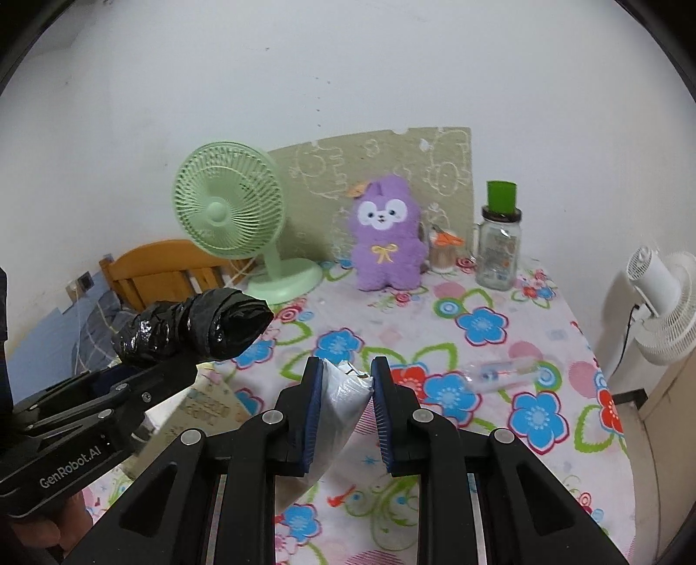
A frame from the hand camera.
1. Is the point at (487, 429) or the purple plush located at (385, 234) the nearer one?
point at (487, 429)
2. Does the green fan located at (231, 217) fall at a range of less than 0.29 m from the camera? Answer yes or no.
no
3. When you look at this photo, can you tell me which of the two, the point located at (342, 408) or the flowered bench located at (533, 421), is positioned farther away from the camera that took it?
flowered bench
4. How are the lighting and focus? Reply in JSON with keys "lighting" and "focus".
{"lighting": "even indoor light", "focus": "mostly clear"}
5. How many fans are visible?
There are two fans visible.
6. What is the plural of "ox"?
Oxen
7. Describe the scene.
A table with a floral cover stands against a plain pale wall, holding a fan, a plush toy, a glass jar and a few other items. Black gripper parts reach in from the bottom and left, with plastic-wrapped objects near them. Some wooden furniture and a second fan are at the sides.
